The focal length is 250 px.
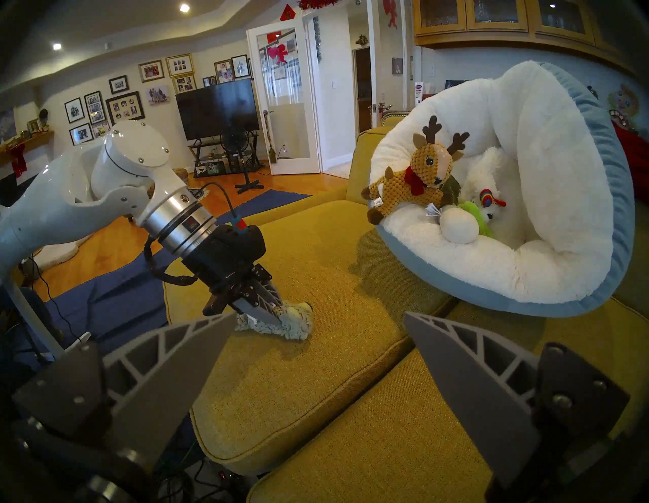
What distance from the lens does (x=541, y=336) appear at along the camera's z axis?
0.316 metres

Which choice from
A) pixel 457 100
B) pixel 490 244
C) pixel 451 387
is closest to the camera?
pixel 451 387

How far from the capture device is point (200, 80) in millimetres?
4126

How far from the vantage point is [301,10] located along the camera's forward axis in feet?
8.327

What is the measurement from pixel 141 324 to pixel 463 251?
170.5 cm

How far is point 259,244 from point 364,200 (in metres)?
0.654

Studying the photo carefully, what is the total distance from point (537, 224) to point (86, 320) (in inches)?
86.75

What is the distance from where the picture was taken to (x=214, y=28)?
130.24 inches

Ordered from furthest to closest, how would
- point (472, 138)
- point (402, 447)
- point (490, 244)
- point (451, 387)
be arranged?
point (472, 138), point (490, 244), point (402, 447), point (451, 387)

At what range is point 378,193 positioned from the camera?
0.455 meters

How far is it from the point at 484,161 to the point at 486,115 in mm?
113

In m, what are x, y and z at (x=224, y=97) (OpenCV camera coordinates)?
(-1.554, -2.485, 3.748)

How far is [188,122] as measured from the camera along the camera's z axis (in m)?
4.074

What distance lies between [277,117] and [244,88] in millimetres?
800

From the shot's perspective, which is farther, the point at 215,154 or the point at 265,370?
the point at 215,154

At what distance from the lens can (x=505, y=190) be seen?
0.465 m

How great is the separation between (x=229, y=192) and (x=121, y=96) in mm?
2778

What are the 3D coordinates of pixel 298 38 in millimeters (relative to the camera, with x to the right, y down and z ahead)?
(-267, -2642, 2742)

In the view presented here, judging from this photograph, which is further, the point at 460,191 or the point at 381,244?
the point at 381,244

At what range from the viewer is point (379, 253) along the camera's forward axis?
0.552 meters

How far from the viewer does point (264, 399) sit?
32.2cm

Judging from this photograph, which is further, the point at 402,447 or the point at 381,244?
the point at 381,244

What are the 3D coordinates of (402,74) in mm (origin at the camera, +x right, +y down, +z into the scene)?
(714, -1517, 1948)
